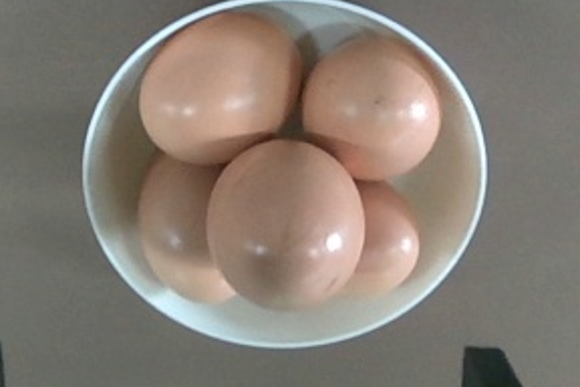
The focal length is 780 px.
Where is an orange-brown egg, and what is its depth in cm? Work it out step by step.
Location: (371, 103)
Opposite edges: (325, 57), (424, 157)
Apparent span = sqrt((424 - 325)^2 + (157 - 57)^2) = 141 px
Actual span: about 4.1 cm
Depth = focal length * actual span / apparent span = 780 * 4.1 / 141 = 22.7 cm
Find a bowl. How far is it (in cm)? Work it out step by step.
Location: (303, 17)
Opposite edges: (83, 170), (486, 170)
Apparent span = 486 - 83 = 403 px
Actual span: about 12.0 cm
Depth = focal length * actual span / apparent span = 780 * 12.0 / 403 = 23.2 cm
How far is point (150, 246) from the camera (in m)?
0.242
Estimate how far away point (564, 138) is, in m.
0.279
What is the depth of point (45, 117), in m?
0.272
